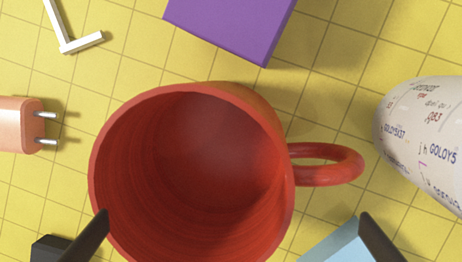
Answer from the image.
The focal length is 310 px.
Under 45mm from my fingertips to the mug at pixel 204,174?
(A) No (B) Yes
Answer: A
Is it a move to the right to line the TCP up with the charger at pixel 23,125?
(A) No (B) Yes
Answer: A
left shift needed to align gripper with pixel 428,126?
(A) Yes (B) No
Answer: B
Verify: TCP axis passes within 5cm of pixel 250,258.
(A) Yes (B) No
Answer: A
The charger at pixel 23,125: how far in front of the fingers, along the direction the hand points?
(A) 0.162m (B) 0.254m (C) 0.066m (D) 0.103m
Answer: D
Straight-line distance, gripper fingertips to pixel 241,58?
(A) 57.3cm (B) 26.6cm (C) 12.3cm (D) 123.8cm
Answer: C
